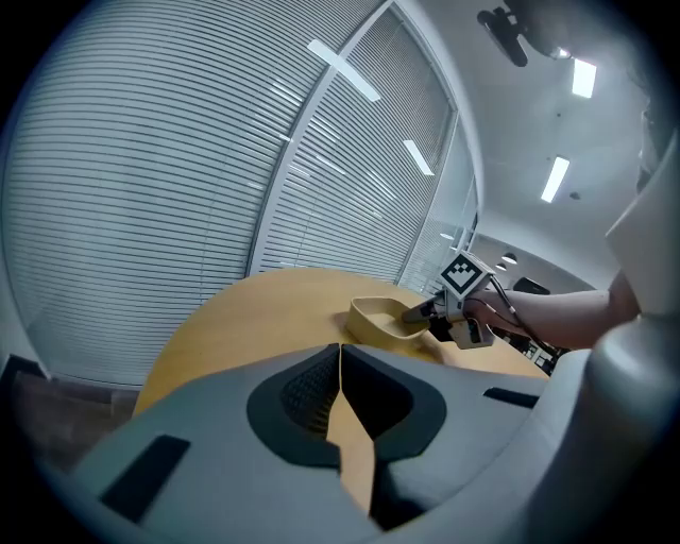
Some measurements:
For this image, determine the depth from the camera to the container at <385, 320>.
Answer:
~13.4 in
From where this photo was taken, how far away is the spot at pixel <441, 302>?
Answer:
~10.3 in
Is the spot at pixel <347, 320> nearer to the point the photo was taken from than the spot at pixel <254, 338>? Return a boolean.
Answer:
false
